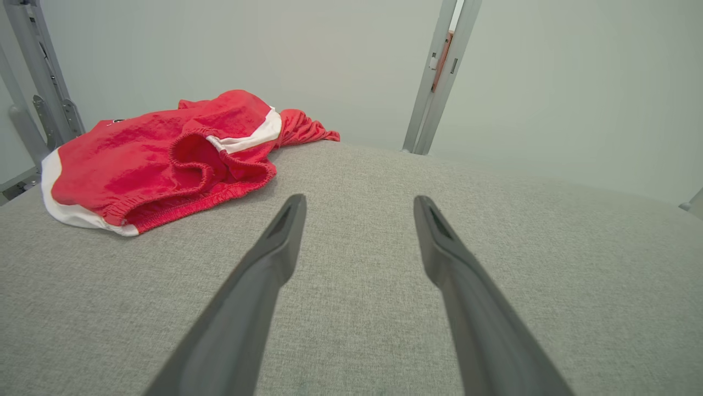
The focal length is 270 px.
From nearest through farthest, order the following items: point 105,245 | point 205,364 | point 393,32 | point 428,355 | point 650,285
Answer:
1. point 205,364
2. point 428,355
3. point 105,245
4. point 650,285
5. point 393,32

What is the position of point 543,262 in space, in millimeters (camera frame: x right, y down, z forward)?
(199, 76, 275)

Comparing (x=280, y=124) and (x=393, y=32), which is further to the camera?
(x=393, y=32)

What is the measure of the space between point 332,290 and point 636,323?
0.279 meters

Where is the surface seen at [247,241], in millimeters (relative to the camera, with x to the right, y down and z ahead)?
(-94, 47, 243)

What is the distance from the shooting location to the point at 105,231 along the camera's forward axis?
0.758 ft

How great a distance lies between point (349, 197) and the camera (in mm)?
315

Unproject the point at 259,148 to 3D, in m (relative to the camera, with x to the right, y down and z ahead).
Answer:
(-0.113, -0.049, 0.331)

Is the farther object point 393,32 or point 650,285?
point 393,32

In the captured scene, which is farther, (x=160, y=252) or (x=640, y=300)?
(x=640, y=300)

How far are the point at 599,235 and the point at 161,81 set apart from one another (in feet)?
3.196

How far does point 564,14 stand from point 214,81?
85.8 centimetres

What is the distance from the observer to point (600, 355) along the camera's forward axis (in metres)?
0.203

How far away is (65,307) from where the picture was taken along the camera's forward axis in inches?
6.93

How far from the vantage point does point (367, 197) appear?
321mm

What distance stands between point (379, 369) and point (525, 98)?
0.758 metres

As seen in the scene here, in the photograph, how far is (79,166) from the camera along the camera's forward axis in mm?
271

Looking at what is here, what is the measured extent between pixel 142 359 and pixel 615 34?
3.228 ft

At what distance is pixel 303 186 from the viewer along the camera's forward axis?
320 mm

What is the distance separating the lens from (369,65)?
2.220 feet

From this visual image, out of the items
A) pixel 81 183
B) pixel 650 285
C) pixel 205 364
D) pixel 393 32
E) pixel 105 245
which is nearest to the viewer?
pixel 205 364

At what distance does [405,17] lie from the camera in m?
0.617

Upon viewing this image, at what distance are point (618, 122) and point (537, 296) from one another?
78.4cm
